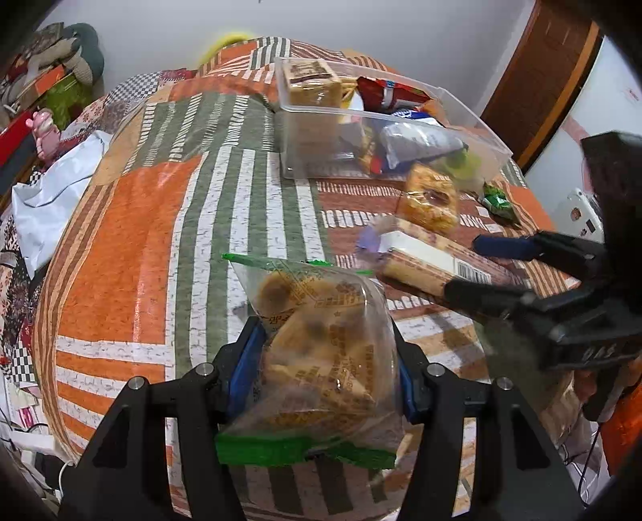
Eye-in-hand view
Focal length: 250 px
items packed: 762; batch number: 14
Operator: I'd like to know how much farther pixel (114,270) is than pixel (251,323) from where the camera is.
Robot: 3.8 cm
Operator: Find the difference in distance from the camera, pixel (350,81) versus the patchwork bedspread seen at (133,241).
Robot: 3.1 cm
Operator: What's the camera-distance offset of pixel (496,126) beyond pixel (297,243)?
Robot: 136.2 cm
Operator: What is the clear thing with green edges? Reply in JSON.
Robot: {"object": "plastic bag"}
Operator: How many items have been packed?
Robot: 762 items have been packed.
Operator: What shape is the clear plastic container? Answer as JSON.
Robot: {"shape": "rectangular"}
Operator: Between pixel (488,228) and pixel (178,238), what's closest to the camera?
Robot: pixel (178,238)
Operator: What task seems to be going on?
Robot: A gripper seems to be moving packaged snacks into or out of a clear container.
